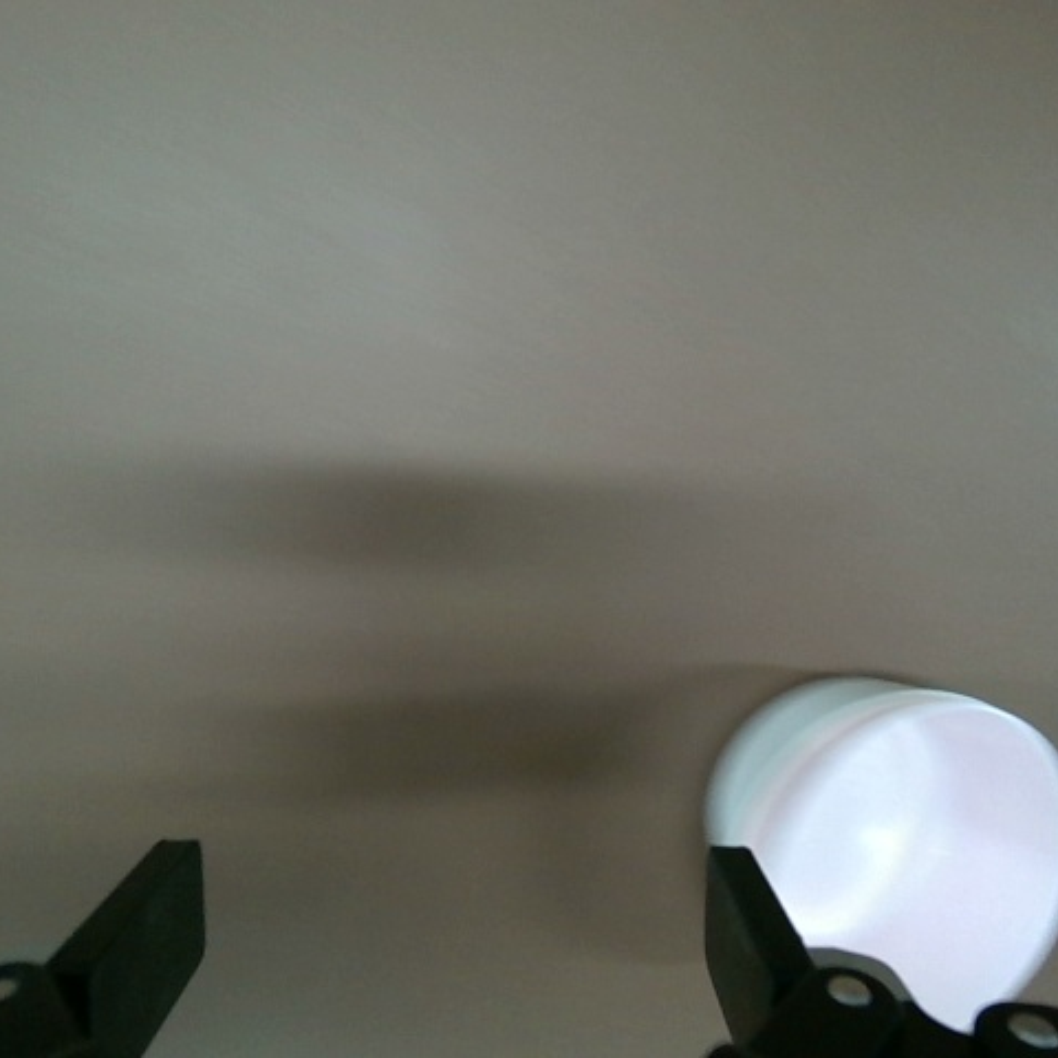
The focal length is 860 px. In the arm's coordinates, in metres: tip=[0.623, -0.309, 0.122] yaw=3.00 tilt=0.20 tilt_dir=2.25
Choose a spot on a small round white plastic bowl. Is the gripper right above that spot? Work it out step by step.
Small round white plastic bowl: at (909, 816)
Going straight down, the gripper lands at: (425, 643)
Offset right in the image ≈ 0.177 m
Offset up in the image ≈ -0.077 m
Image right, in the arm's axes = (cos(yaw), sin(yaw)) = (cos(3.00), sin(3.00)) = (-0.990, 0.141)
Image up, in the arm's axes = (-sin(yaw), cos(yaw)) = (-0.141, -0.990)
Move = offset right * image right + offset up * image up = 0.177 * (-0.990, 0.141) + (-0.077) * (-0.141, -0.990) = (-0.164, 0.101) m
New position = tip + move = (0.623, -0.309) + (-0.164, 0.101) = (0.459, -0.208) m
Distance to move = sqrt((-0.164)^2 + 0.101^2) = 0.193 m
Lined up (within 0.02 m)? 0.193 >= 0.02, so no
